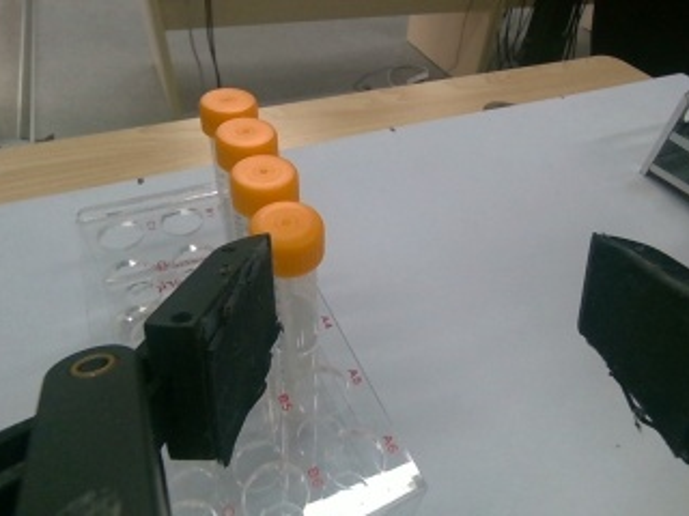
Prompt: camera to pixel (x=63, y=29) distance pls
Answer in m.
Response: about 2.101 metres

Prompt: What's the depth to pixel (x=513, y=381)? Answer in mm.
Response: about 235 millimetres

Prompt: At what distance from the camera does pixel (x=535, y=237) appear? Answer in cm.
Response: about 31.2 centimetres

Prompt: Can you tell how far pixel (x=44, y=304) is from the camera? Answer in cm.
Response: about 25.8 centimetres

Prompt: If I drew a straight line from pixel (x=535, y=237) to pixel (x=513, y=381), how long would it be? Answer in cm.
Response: about 11.8 centimetres

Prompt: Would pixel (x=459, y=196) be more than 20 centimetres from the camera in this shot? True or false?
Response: true

